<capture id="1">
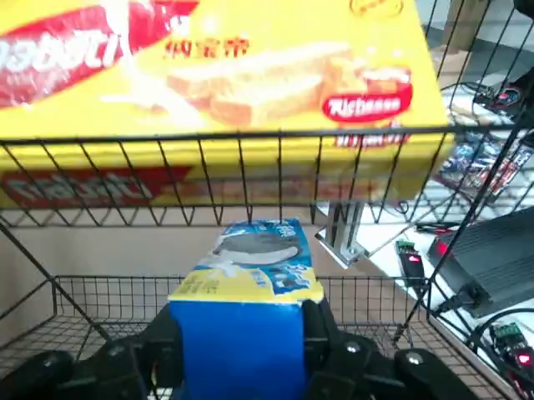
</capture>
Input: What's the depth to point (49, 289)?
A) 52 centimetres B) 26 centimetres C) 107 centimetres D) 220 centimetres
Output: A)
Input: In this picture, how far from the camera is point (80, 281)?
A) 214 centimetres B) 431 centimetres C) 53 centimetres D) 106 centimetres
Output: C)
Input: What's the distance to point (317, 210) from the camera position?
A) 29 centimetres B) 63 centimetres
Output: B)
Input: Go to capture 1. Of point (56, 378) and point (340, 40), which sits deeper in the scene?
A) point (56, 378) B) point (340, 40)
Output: B)
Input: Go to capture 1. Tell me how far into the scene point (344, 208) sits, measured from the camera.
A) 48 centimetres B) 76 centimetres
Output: A)
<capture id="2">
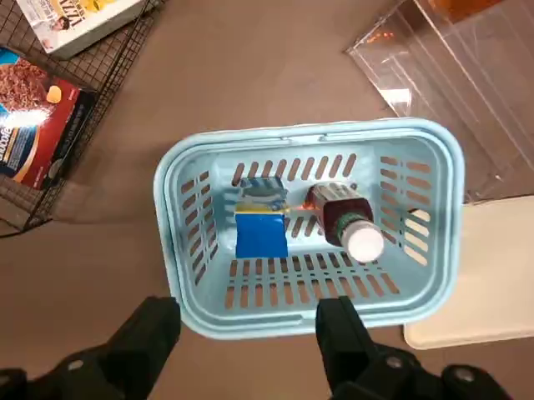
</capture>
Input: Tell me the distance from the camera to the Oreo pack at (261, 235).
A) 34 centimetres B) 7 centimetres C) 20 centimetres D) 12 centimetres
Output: A)
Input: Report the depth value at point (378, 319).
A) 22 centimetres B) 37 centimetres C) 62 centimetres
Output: B)
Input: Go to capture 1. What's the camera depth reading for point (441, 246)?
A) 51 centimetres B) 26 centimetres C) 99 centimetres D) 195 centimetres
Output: A)
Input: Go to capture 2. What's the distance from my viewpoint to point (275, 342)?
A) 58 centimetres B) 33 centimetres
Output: A)
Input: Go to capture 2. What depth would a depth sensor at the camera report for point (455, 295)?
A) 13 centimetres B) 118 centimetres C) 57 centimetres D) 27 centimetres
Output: C)
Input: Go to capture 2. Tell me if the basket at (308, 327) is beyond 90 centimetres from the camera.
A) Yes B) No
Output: B)
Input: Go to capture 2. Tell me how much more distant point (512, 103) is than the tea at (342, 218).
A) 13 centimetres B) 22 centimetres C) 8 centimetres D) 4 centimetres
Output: A)
